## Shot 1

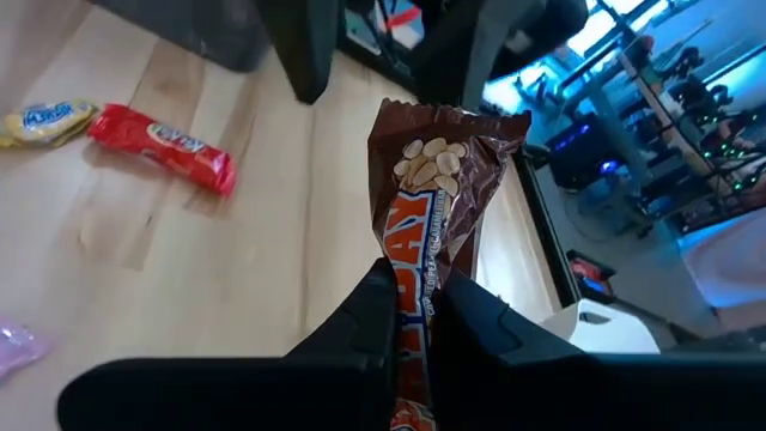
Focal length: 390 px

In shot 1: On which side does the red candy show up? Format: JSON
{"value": "left"}
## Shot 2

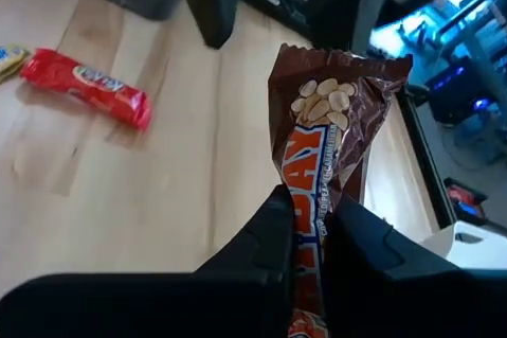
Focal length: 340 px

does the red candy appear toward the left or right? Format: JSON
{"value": "left"}
